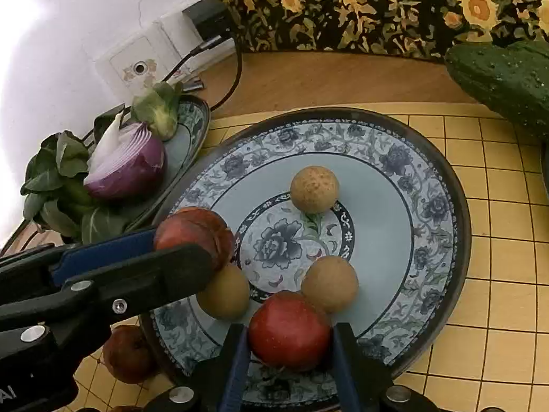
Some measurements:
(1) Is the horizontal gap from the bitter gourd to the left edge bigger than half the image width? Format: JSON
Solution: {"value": "yes"}
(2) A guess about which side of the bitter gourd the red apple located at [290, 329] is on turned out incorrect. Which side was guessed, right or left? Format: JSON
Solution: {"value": "right"}
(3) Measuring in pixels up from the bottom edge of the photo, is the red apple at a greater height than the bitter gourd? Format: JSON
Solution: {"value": "no"}
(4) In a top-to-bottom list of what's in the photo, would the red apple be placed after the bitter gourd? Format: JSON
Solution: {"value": "yes"}
